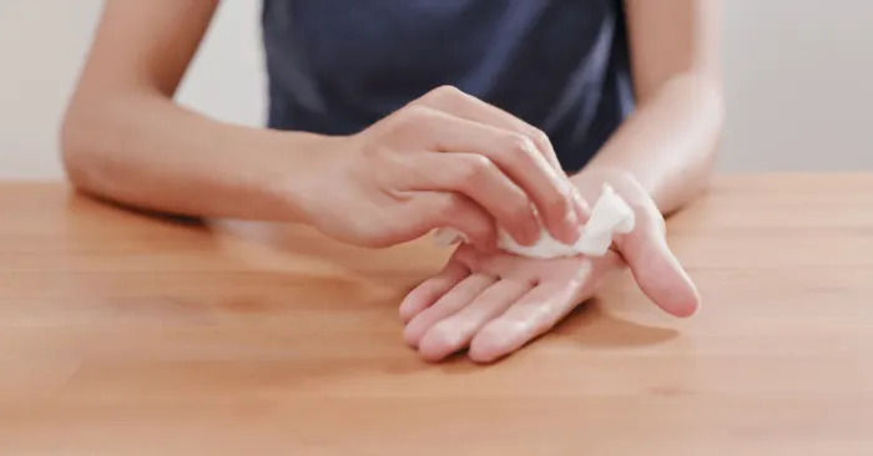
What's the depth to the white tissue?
Depth: 801 mm.
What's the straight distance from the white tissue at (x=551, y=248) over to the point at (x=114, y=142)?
About 364 mm.
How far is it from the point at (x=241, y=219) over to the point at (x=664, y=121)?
About 300 mm apart.
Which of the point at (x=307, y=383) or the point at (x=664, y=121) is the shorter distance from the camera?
The point at (x=307, y=383) is closest.
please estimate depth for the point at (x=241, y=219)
965 mm, roughly.
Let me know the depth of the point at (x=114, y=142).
Close to 1005 mm.
